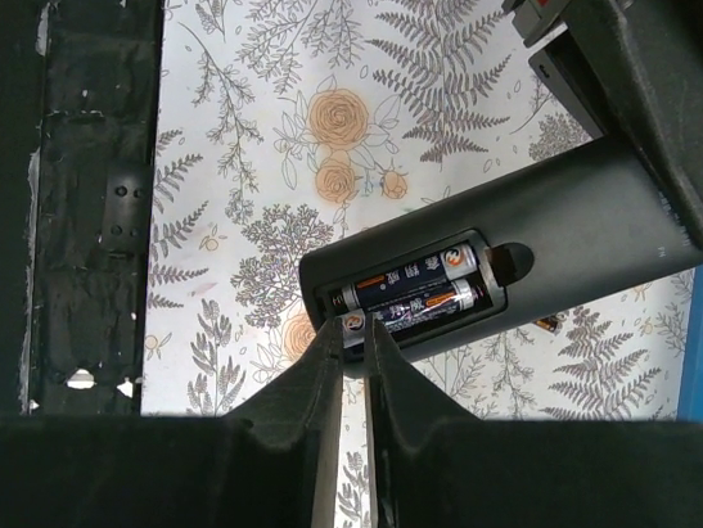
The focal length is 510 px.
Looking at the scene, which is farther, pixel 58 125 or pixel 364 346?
pixel 58 125

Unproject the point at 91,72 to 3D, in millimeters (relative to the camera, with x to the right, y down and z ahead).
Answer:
(-160, -118, 311)

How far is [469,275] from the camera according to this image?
14.6cm

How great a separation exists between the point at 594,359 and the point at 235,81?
318 mm

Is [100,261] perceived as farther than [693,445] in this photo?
Yes

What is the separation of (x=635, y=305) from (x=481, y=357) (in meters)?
0.126

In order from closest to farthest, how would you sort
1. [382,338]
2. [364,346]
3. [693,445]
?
1. [693,445]
2. [382,338]
3. [364,346]

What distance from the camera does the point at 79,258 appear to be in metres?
0.315

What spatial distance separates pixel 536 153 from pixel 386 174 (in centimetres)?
11.0

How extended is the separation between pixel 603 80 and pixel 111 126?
0.937ft

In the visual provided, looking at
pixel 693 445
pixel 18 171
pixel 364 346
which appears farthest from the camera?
pixel 18 171

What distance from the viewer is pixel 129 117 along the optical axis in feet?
1.037

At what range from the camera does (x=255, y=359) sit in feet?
1.091

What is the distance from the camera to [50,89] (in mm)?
308

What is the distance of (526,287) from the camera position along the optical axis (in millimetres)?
146

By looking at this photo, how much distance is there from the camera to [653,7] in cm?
12.1

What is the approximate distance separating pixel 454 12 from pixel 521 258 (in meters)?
0.259

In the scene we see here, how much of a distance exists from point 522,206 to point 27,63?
31.0cm

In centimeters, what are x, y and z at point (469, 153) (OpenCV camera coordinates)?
(8.2, -7.6, 34.7)

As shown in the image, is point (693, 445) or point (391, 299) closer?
point (693, 445)

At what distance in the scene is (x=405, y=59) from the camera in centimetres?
33.7

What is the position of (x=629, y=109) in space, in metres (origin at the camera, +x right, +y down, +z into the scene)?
(0.073, -0.040, 0.130)

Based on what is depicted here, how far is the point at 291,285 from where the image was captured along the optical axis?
13.13 inches
